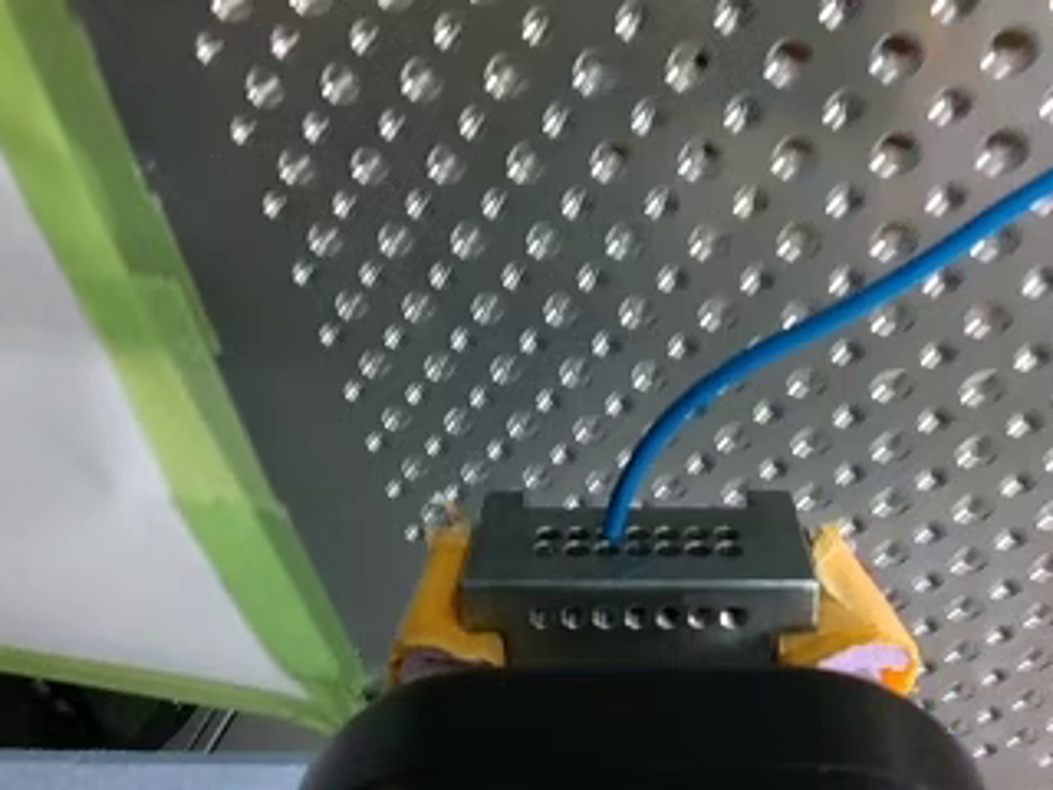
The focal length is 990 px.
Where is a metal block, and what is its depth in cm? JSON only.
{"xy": [686, 597], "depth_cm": 11.1}
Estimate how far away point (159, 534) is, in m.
0.374
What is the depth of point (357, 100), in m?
0.228
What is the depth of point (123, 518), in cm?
37.4
